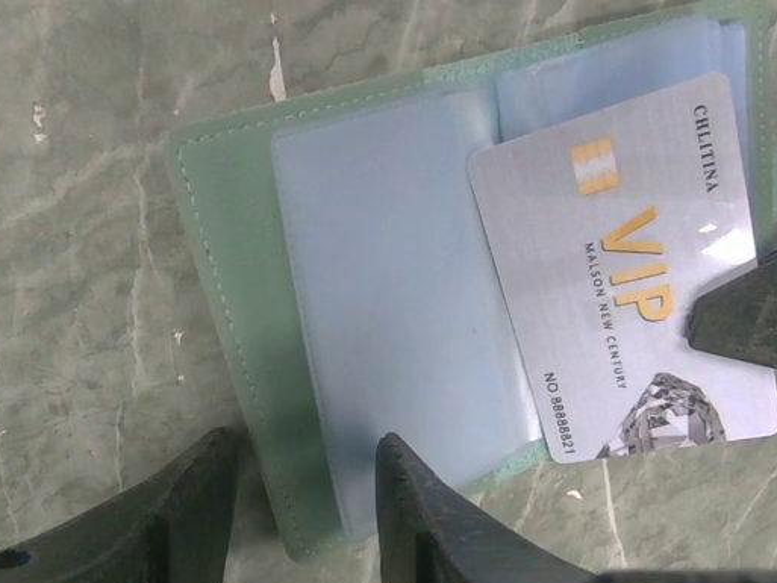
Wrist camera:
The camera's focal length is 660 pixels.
Question: length the grey-white credit card please
Answer: The estimated length of the grey-white credit card is 8.3 centimetres.

Question: What's the camera's distance to the card holder located at (405, 318)?
Answer: Looking through the camera, the card holder located at (405, 318) is about 15.7 centimetres away.

